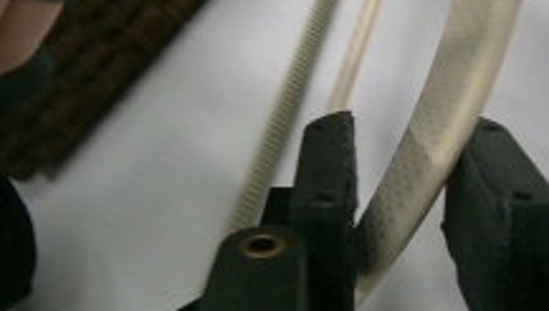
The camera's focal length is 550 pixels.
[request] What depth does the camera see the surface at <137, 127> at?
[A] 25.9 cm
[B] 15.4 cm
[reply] A
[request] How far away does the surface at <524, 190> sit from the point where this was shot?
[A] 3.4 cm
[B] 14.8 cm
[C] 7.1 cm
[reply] C
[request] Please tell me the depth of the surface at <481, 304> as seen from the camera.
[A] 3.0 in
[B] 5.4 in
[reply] A
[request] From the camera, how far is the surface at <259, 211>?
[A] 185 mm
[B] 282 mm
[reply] A
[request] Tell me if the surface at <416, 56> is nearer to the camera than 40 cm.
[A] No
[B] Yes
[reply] B
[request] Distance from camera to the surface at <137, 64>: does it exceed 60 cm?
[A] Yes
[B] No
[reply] B
